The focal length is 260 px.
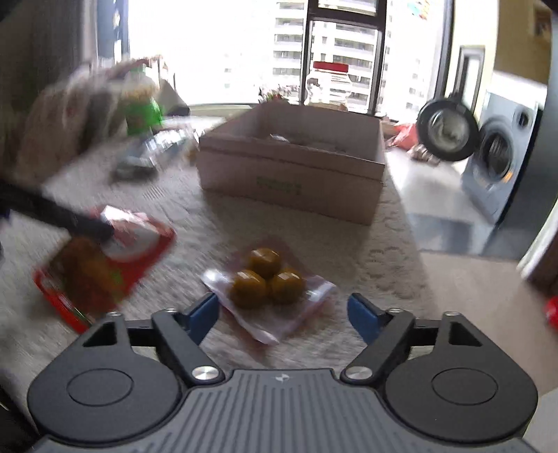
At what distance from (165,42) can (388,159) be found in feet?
8.28

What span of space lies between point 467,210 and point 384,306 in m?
1.62

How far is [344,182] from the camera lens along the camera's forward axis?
0.774 feet

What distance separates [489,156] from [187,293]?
1.94 meters

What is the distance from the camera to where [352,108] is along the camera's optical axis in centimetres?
225.1

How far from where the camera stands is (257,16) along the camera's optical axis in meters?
1.81

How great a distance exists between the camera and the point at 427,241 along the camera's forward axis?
1090 mm

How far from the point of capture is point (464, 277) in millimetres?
892

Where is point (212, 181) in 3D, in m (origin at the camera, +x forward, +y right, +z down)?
(0.283, -0.078, -0.062)

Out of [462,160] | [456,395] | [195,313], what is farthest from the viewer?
[462,160]

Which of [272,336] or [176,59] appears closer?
[272,336]

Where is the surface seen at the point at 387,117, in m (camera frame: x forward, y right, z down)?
(2.162, 1.022, -1.133)

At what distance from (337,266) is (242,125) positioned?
0.808ft

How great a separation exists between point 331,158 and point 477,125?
1804mm

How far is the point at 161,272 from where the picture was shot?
0.635 ft

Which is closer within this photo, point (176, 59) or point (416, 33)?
point (416, 33)

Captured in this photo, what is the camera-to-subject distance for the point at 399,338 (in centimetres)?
7.3

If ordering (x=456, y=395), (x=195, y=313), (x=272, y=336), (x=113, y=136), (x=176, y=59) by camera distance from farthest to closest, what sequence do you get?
(x=176, y=59)
(x=113, y=136)
(x=272, y=336)
(x=195, y=313)
(x=456, y=395)

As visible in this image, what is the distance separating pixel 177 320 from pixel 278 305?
0.10 m

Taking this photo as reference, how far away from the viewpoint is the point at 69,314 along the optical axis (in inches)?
5.54

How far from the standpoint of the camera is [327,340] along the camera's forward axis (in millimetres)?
157

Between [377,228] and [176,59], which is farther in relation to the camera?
[176,59]

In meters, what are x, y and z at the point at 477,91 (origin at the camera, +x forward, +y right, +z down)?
(1.331, 1.506, -1.111)
